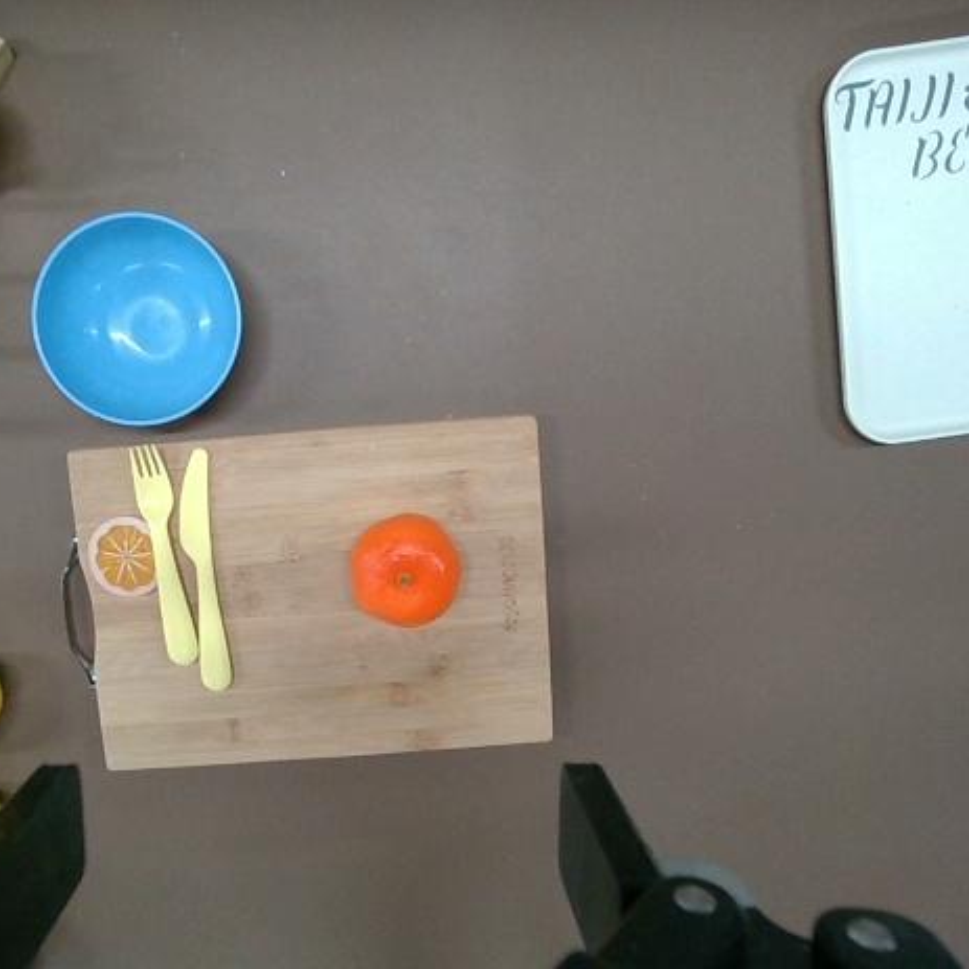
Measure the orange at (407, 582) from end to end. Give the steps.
Actual size ≈ 7.3 cm
Edges: (407, 513), (407, 626)
Size in pixels = 626 - 513 = 113 px
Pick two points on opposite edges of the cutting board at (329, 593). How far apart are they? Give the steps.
Actual size ≈ 32.0 cm
Edges: (93, 610), (544, 578)
Size in pixels = √((544 - 93)² + (610 - 578)²) = 452 px
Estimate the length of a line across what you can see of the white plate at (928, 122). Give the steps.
Actual size ≈ 26.5 cm
Edges: (931, 42), (931, 436)
Size in pixels = 436 - 42 = 394 px
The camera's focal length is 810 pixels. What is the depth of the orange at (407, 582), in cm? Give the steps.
Distance from the camera = focal length × actual size / size in pixels = 810 × 7.3 / 113 = 52.3 cm
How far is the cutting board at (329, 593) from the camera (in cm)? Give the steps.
Distance from the camera = focal length × actual size / size in pixels = 810 × 32.0 / 452 = 57.3 cm
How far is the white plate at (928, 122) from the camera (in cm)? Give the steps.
Distance from the camera = focal length × actual size / size in pixels = 810 × 26.5 / 394 = 54.5 cm
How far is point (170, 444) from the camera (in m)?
0.562
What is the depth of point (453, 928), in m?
0.617
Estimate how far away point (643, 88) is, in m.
0.547
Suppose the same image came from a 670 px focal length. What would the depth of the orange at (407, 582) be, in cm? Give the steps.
Distance from the camera = focal length × actual size / size in pixels = 670 × 7.3 / 113 = 43.3 cm
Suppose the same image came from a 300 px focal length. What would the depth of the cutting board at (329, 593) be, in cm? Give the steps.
Distance from the camera = focal length × actual size / size in pixels = 300 × 32.0 / 452 = 21.2 cm
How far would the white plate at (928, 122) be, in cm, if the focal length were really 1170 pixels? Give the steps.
Distance from the camera = focal length × actual size / size in pixels = 1170 × 26.5 / 394 = 78.7 cm
